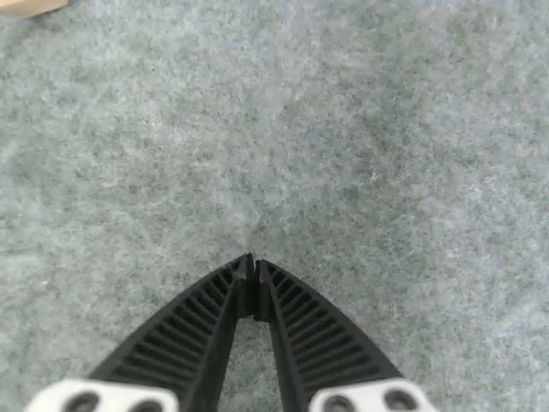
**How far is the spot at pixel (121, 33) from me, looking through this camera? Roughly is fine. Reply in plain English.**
It's about 5 inches away.

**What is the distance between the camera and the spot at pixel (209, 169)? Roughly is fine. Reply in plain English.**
That's 5 inches.

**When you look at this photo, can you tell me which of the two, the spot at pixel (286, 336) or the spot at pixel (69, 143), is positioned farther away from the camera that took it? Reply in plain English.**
The more distant is the spot at pixel (69, 143).

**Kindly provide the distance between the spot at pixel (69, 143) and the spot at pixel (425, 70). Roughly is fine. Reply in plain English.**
I get 5 inches.

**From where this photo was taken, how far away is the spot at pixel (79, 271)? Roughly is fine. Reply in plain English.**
The spot at pixel (79, 271) sits about 5 inches away.

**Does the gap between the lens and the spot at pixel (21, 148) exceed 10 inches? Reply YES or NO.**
NO

